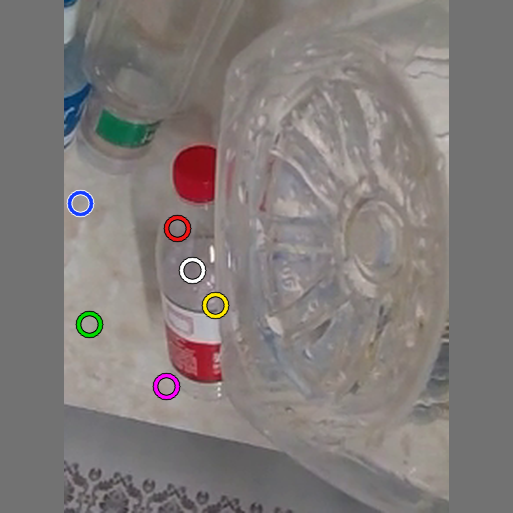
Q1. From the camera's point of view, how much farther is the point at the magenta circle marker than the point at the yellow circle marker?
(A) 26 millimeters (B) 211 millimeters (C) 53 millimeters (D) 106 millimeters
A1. (B)

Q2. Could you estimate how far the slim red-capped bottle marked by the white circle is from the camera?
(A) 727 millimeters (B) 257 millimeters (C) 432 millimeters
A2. (C)

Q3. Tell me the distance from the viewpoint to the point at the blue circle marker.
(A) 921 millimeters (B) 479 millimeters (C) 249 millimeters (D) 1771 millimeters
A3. (B)

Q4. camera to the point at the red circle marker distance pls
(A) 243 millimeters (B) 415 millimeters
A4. (B)

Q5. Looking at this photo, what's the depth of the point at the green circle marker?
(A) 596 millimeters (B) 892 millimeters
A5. (A)

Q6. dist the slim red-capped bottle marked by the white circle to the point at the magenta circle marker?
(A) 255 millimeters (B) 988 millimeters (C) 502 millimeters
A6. (A)

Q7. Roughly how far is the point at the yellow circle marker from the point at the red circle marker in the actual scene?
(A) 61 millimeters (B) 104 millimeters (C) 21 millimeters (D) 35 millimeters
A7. (A)

